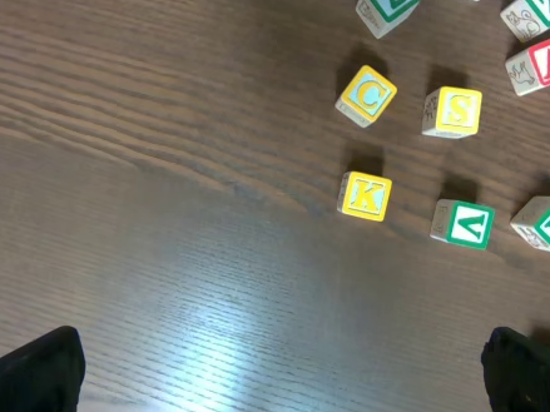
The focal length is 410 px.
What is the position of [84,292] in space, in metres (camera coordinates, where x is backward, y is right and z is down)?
(-0.322, -0.150, 0.068)

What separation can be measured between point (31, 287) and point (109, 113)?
151 mm

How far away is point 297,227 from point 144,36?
0.616 ft

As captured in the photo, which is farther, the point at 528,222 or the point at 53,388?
the point at 528,222

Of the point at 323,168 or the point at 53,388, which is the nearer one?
the point at 53,388

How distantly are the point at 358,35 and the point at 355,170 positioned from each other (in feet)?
0.339

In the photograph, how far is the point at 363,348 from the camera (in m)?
0.320

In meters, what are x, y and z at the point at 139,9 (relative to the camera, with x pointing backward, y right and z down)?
(-0.312, -0.104, -0.151)

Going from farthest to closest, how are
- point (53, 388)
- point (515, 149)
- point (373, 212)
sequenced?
point (515, 149)
point (373, 212)
point (53, 388)

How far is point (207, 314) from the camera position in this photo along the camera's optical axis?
1.054 ft

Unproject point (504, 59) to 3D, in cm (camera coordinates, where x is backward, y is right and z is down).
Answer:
(-30.9, 17.7, -11.3)

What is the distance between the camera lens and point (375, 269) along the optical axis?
318 mm

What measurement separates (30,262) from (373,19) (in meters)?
0.321

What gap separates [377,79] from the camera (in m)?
0.281

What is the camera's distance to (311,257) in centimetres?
31.8

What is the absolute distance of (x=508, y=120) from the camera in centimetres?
31.1

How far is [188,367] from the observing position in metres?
0.323

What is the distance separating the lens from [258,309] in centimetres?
32.0

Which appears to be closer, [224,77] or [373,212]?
[373,212]

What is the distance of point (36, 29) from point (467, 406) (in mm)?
450

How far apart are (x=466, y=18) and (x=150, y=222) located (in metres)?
0.290

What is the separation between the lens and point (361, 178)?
0.284m

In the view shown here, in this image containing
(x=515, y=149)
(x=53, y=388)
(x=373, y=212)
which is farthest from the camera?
(x=515, y=149)
